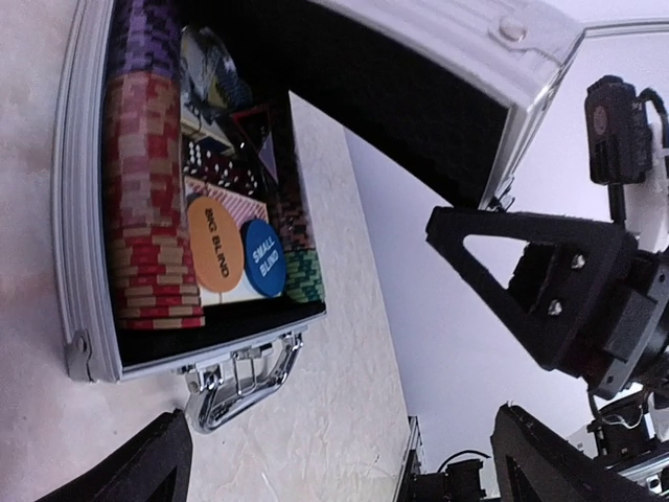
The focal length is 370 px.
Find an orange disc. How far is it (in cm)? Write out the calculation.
Pixel: (216, 246)
Edge pixels: (210, 197), (223, 292)
Apparent size = √((223 - 210)² + (292 - 197)²) = 96 px
Real size ≈ 4.8 cm
Distance from the camera = focal length × real size / apparent size = 370 × 4.8 / 96 = 18.5 cm
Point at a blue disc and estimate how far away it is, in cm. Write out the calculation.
Pixel: (263, 250)
Edge pixels: (261, 220), (268, 296)
Apparent size = √((268 - 261)² + (296 - 220)²) = 76 px
Real size ≈ 4.8 cm
Distance from the camera = focal length × real size / apparent size = 370 × 4.8 / 76 = 23.4 cm
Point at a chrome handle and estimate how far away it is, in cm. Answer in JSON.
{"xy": [243, 391], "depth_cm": 20.1}
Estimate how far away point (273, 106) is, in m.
0.26
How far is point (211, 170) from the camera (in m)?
0.20
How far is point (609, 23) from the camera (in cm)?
54.9
